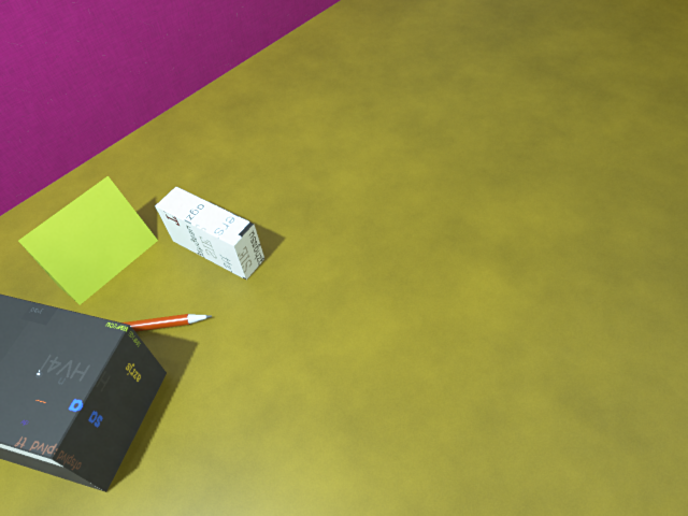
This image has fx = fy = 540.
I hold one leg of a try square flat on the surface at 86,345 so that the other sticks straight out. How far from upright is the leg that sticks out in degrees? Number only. 0
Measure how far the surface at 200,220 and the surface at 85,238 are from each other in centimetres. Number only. 9.1
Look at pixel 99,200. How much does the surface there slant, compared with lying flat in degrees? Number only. 64
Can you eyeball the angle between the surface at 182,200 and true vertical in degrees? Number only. 90
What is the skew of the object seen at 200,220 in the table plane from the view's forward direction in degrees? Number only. 53
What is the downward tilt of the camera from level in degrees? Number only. 53
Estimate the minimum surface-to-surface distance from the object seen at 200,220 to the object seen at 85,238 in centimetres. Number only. 1.3
